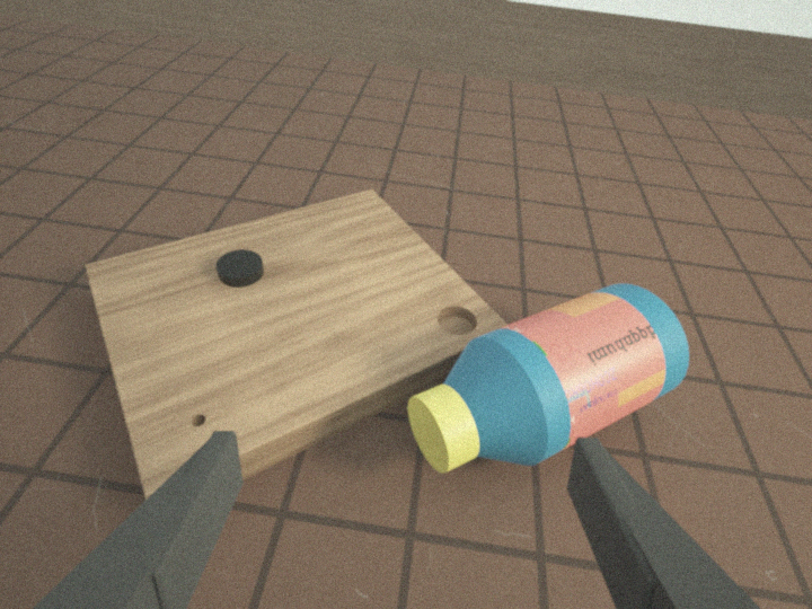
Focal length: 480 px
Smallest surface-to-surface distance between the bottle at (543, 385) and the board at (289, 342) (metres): 0.008
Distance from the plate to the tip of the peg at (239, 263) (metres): 0.006
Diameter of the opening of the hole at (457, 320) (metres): 0.020
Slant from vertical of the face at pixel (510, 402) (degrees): 48
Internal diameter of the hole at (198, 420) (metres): 0.005
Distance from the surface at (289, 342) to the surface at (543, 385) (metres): 0.113
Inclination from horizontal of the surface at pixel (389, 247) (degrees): 0
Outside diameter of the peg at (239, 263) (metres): 0.023
